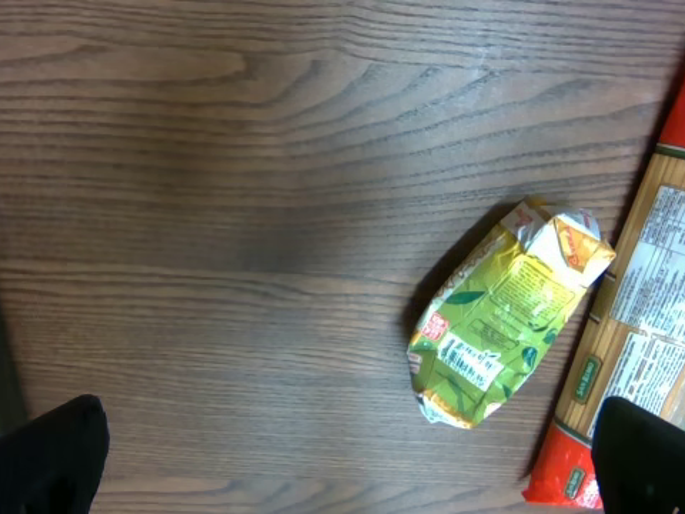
the green packet at <507, 299> L/R of the gripper = right
the green packet at <507, 299> approach depth from fingertips = 139 mm
end effector tip to the barcode at <475, 364> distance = 185 mm
